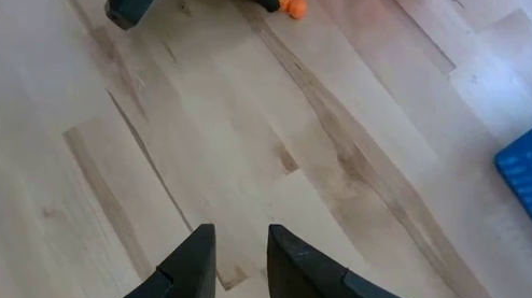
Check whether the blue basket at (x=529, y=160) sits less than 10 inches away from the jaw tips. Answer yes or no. Yes.
